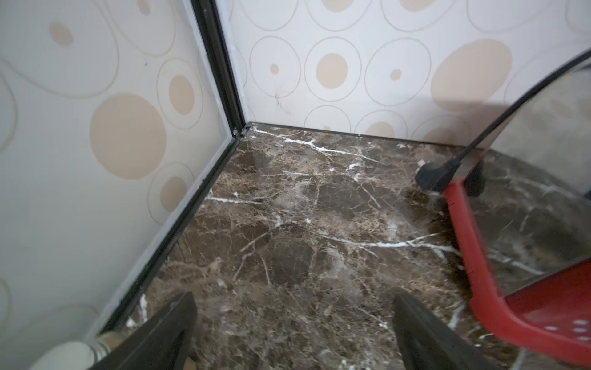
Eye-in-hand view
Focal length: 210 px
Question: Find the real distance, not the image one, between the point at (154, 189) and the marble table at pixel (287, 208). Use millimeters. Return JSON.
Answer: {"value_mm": 212}

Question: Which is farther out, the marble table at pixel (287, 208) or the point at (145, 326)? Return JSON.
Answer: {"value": "marble table at pixel (287, 208)"}

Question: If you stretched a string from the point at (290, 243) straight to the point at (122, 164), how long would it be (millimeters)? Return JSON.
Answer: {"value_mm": 244}

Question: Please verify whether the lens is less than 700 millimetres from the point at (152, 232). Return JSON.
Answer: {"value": true}

